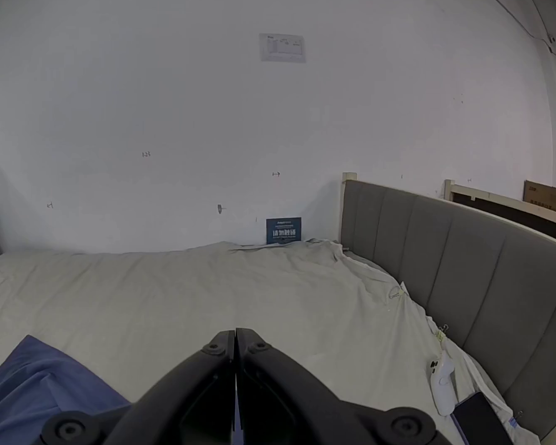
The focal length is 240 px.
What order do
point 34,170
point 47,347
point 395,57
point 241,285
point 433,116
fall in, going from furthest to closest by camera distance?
point 433,116
point 395,57
point 34,170
point 241,285
point 47,347

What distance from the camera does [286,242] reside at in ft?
3.961

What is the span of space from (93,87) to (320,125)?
3.831 feet

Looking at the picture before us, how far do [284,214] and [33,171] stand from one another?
4.752 ft

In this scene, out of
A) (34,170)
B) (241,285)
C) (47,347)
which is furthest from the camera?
(34,170)

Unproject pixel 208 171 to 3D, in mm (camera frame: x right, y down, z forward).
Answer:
(-319, -238, 1048)

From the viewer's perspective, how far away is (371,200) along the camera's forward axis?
33.82 inches

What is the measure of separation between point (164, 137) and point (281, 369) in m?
1.126

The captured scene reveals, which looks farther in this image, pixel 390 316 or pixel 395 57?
pixel 395 57

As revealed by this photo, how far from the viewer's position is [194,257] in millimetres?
951

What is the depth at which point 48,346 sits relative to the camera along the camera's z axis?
0.329 meters

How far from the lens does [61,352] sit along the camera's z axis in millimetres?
332

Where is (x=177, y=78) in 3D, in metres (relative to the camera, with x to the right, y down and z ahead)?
(-0.441, -0.679, 0.908)

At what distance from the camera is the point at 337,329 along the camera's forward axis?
0.522m

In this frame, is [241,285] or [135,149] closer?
[241,285]

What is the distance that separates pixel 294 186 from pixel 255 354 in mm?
1098

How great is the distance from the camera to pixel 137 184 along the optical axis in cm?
98.6

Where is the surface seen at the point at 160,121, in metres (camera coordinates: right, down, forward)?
(-0.530, -0.475, 0.942)

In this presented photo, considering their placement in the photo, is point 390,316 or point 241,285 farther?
point 241,285

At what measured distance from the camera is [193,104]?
957mm

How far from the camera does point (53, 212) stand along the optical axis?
0.898 meters

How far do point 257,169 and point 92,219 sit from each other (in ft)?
2.928

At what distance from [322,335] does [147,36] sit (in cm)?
141.5
